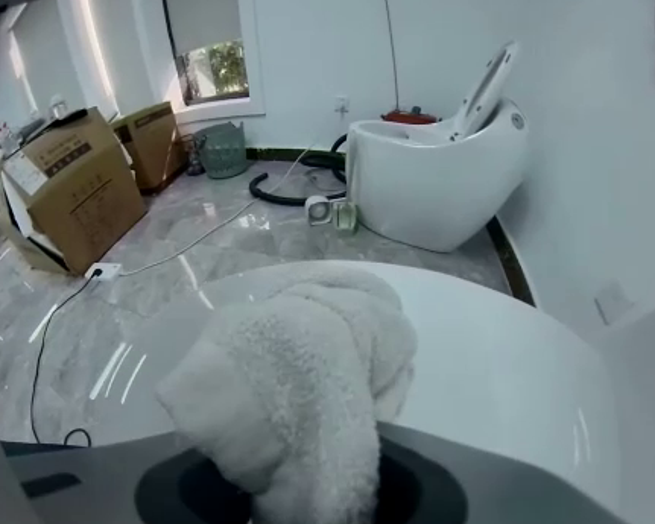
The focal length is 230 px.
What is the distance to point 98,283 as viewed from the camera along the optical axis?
753 mm

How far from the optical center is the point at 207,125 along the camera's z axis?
1.541m

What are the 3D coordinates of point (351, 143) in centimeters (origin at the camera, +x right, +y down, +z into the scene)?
(9.4, -43.9, 83.1)

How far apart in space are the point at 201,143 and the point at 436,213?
53.26 inches

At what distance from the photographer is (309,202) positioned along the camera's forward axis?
101.6 cm

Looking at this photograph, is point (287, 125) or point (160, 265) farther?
point (287, 125)

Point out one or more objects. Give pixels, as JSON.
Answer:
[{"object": "cloth", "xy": [298, 371]}]

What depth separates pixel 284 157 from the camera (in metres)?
1.631

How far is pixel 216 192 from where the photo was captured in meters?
1.314

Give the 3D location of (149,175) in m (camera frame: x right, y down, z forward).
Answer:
(-1.143, -0.623, 1.253)

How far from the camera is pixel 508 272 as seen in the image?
0.889 metres

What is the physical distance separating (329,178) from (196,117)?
115.5 cm

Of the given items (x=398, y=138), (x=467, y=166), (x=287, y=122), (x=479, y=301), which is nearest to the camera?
(x=479, y=301)

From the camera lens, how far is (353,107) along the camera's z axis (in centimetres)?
135.4

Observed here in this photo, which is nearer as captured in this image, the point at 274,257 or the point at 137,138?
the point at 274,257

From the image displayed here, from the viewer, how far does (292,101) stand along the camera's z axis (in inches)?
54.69

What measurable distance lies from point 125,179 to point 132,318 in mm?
819

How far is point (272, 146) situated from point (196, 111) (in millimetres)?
664
